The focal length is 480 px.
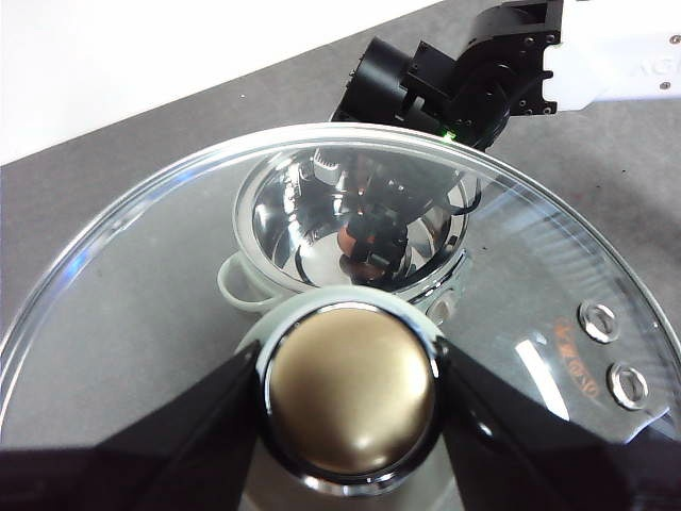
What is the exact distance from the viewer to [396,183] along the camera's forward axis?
21.7 centimetres

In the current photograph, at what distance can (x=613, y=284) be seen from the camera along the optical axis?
18.6 centimetres

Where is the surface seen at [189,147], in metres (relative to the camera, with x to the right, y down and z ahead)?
(-0.243, -0.167, 0.743)

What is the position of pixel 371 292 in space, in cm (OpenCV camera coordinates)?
(0.6, 0.9, 11.9)

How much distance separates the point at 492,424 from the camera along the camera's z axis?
0.09m

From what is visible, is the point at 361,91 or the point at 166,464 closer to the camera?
the point at 166,464

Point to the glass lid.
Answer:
[118,320]

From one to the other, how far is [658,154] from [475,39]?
53.1 centimetres

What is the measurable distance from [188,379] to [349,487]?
455 millimetres

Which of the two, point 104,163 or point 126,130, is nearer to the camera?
point 104,163

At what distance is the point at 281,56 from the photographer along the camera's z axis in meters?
0.88

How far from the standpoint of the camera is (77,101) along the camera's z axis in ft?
2.41

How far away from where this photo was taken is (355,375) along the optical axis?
4.15 inches

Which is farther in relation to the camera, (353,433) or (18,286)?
(18,286)

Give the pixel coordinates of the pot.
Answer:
(256, 213)

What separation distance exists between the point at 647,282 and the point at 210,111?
67.6cm

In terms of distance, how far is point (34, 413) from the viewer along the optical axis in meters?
0.50

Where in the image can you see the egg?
[350, 243]

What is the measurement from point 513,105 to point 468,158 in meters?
0.14

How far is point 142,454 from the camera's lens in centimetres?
7.1
